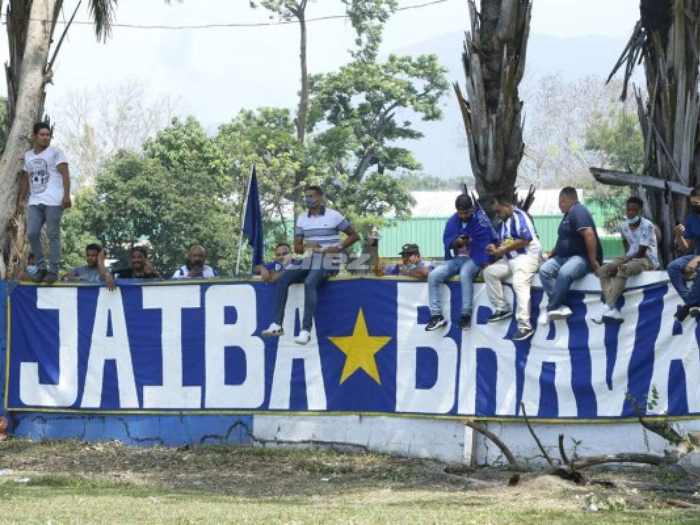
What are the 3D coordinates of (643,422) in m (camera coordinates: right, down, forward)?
(2.97, 1.62, 13.16)

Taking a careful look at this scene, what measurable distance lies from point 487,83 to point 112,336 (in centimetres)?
582

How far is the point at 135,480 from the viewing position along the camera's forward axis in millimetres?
13903

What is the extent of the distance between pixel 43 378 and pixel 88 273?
1520 millimetres

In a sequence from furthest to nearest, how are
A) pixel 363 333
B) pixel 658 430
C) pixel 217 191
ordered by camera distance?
1. pixel 217 191
2. pixel 363 333
3. pixel 658 430

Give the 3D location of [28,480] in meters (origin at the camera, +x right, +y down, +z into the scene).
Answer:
(-3.38, 2.29, 13.62)

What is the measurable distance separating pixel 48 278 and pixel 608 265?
7.53 meters

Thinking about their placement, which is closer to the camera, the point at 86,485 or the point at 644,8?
the point at 86,485

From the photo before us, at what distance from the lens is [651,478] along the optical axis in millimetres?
13179

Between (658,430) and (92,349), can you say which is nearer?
(658,430)

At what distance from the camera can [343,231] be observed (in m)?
15.9

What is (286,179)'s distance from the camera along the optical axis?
6227cm

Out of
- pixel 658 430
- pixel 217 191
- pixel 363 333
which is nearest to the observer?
pixel 658 430

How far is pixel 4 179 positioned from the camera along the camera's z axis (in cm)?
1824

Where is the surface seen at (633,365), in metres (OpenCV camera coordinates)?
(3.03, 1.10, 13.88)

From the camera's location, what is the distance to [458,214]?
14740 millimetres

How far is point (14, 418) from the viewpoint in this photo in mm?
17260

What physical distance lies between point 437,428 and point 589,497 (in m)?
3.75

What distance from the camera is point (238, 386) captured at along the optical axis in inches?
635

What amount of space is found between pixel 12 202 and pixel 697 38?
31.1ft

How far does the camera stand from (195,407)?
16303 mm

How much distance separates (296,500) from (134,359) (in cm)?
512

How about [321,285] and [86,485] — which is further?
[321,285]
